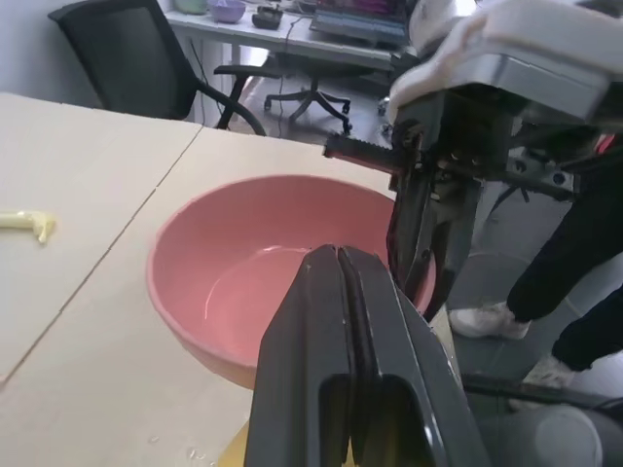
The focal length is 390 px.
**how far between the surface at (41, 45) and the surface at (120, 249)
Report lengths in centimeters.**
63.1 cm.

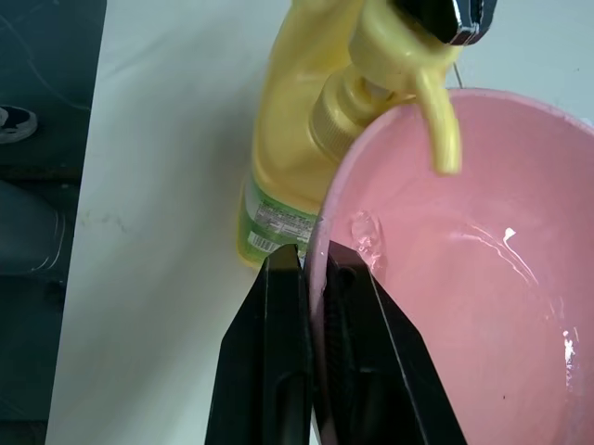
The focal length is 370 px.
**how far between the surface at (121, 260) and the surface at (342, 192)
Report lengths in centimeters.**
19.8 cm.

